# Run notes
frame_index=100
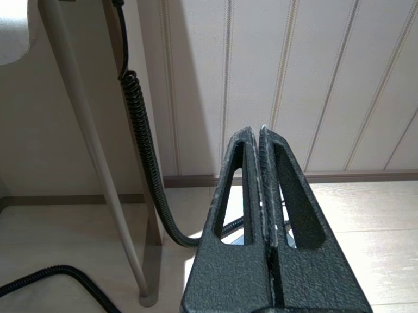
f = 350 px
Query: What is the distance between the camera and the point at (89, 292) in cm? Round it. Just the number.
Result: 88
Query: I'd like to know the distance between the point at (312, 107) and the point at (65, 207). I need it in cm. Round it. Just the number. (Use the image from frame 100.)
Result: 75
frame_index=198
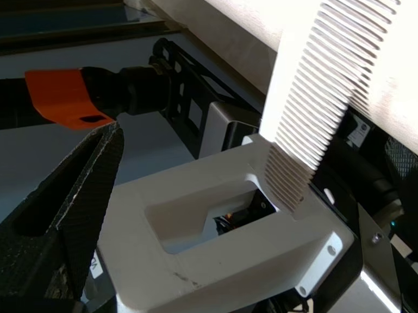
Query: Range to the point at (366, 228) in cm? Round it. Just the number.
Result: 41
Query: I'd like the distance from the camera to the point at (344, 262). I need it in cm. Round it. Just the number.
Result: 39
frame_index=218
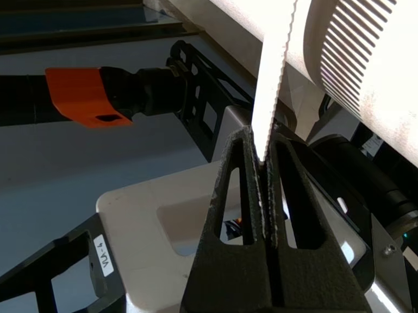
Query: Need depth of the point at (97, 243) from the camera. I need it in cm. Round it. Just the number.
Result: 32
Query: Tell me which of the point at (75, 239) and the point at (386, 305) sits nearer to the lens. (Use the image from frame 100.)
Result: point at (386, 305)
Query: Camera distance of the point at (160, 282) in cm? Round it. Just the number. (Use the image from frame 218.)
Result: 30
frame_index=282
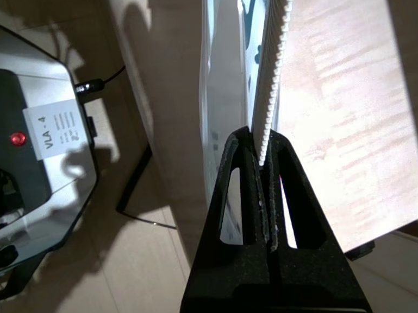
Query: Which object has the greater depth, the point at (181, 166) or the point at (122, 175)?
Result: point at (122, 175)
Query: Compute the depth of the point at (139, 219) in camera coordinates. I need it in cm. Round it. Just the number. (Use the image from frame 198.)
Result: 35
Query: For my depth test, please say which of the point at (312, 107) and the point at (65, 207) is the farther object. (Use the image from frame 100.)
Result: point at (65, 207)
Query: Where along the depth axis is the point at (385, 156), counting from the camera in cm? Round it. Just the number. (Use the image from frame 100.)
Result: 98
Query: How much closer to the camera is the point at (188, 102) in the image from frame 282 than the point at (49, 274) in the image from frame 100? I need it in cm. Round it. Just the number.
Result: 65
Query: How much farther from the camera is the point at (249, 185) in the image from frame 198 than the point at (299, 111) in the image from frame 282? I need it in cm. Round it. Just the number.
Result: 17
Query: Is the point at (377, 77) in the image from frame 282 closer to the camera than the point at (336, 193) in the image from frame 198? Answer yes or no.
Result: Yes.
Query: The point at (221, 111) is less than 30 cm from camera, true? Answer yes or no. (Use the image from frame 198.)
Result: No.
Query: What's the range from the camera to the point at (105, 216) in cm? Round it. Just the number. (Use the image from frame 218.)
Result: 34
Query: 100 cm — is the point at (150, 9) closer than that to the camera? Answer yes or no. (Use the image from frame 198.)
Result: No.
